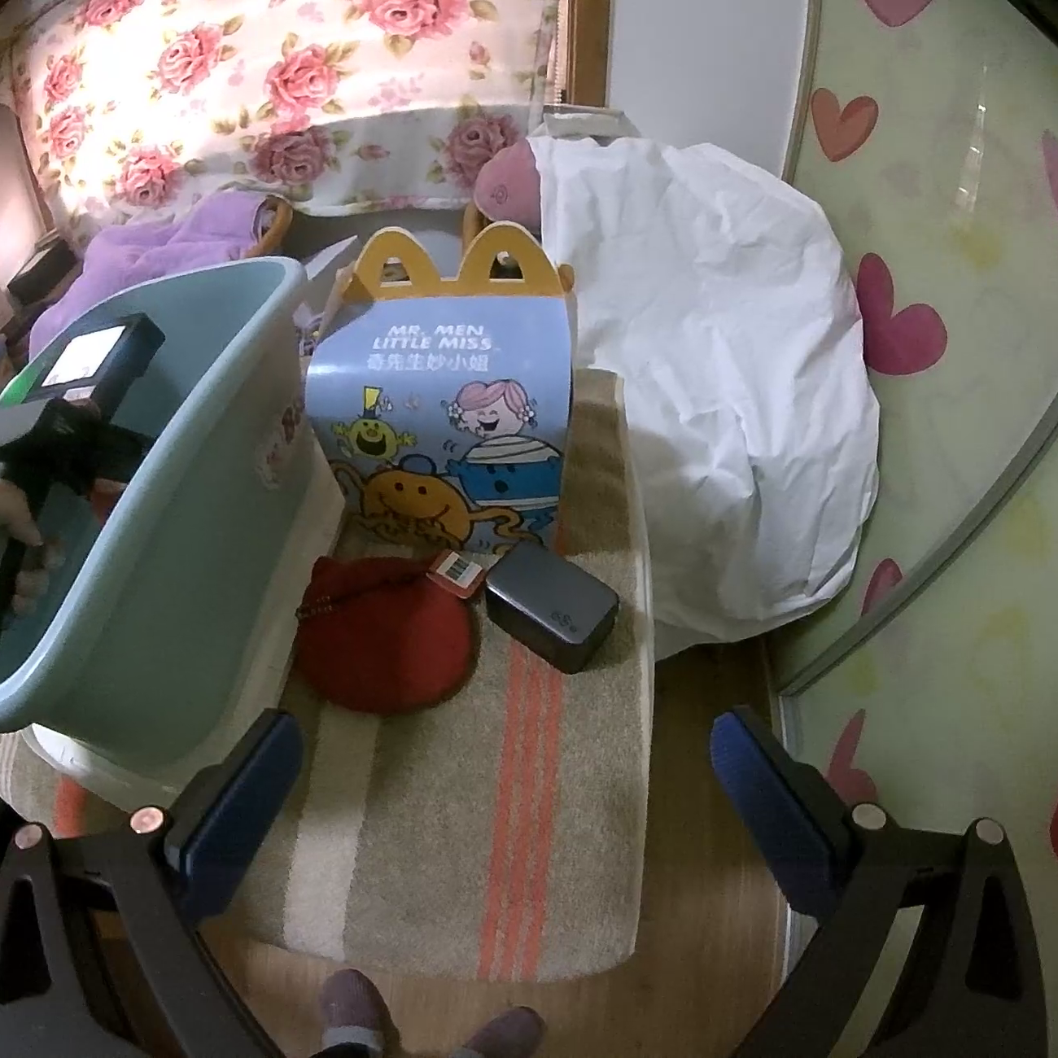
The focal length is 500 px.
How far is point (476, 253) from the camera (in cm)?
21.3
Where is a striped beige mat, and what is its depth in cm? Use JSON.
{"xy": [487, 815], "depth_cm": 23.0}
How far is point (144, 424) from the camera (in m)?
0.362
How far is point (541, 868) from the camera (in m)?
0.215
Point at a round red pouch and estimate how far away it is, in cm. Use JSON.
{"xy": [387, 644], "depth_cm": 26.5}
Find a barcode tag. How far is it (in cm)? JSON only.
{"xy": [450, 574], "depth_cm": 29.7}
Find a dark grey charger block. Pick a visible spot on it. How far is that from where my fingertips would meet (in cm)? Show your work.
Where the fingertips would meet: at (513, 702), depth ≈ 12.9 cm
Dark grey charger block: at (549, 606), depth ≈ 25.8 cm
Ahead = object depth − fingertip depth = 25.8 − 12.9 = 12.9 cm
Right of the fingertips ≈ 2.0 cm
Down from the fingertips ≈ -1.5 cm
Distance = √(ahead² + right² + down²) = √(12.9² + 2.0² + (-1.5)²) = 13.1 cm
